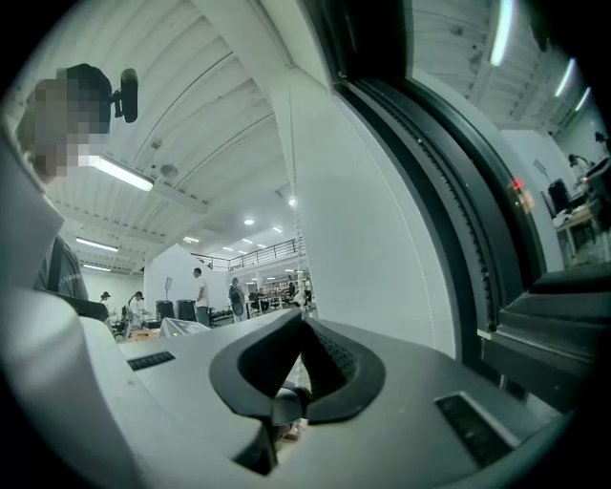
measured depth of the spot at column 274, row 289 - 4.30m
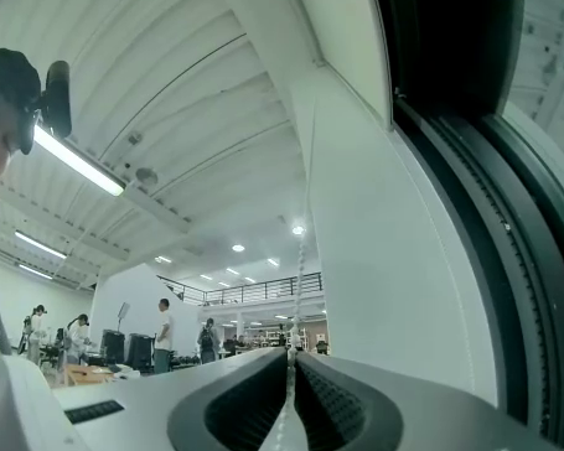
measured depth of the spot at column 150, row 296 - 3.88m
